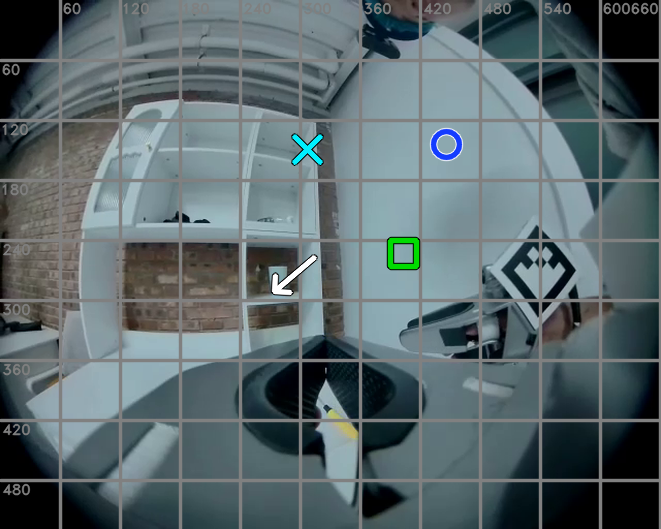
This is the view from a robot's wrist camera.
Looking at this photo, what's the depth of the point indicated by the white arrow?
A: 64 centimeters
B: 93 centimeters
A
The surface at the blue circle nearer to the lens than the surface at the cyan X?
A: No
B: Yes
B
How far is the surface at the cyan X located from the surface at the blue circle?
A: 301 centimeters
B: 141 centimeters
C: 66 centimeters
C
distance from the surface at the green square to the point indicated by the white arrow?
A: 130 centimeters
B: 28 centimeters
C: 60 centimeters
C
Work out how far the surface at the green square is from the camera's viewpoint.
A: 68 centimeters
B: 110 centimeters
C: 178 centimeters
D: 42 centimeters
A
